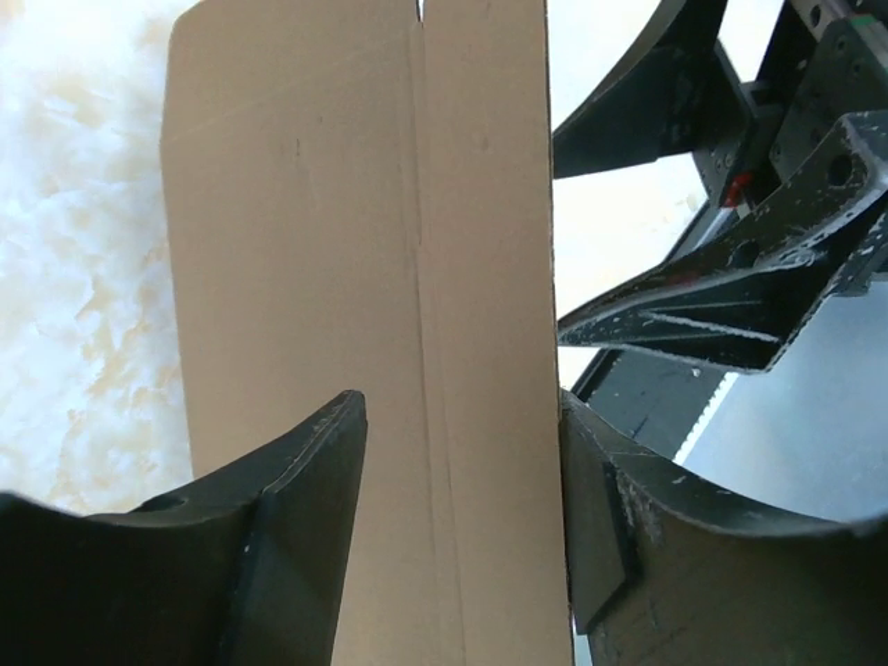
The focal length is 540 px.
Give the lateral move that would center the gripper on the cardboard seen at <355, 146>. Left: 0.034 m.
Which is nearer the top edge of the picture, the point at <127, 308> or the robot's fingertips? The point at <127, 308>.
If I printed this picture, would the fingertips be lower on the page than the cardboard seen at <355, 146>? Yes.
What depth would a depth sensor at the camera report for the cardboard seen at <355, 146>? Around 0.181 m.
